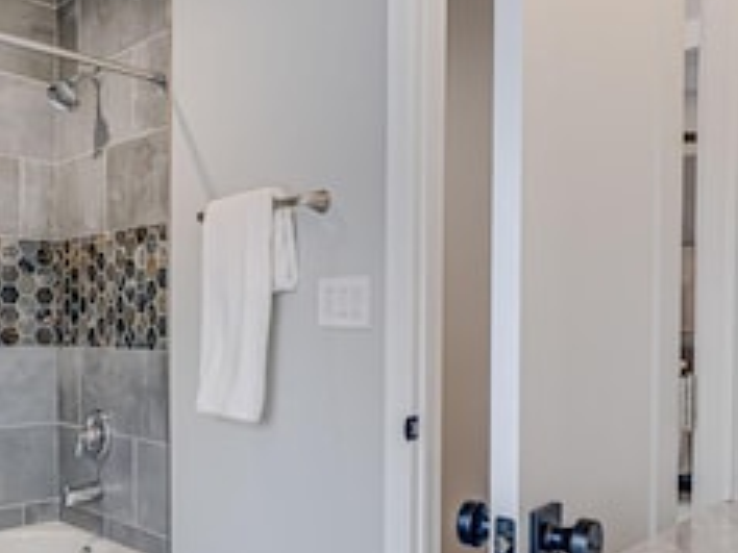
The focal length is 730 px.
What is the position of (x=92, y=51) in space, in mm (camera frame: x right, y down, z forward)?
(-1017, -803, 2719)

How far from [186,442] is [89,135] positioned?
3.91 feet

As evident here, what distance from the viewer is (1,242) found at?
264cm

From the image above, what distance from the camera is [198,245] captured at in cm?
228

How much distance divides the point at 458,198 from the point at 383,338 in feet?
4.43

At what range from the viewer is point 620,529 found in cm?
105

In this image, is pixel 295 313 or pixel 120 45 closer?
pixel 295 313

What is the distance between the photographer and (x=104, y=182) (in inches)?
103

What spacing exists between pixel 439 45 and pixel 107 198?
137 centimetres

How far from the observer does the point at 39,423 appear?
2667 mm

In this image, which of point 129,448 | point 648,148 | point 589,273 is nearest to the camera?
point 589,273

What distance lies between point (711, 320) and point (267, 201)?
1134mm

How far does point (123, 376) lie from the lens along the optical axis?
2.48m

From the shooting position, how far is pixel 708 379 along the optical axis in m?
1.30

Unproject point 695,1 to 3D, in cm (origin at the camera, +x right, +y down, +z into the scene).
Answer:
(59, -49, 140)

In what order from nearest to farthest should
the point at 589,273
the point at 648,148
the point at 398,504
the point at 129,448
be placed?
the point at 589,273, the point at 648,148, the point at 398,504, the point at 129,448

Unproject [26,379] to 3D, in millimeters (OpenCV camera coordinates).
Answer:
(-1283, 397, 2654)

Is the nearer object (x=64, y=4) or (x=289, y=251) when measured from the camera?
(x=289, y=251)

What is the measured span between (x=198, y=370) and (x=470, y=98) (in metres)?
1.58

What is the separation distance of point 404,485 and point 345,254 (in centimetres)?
60

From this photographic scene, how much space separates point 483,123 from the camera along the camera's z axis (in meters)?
2.95

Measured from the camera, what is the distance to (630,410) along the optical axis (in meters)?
1.07

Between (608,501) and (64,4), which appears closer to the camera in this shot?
(608,501)
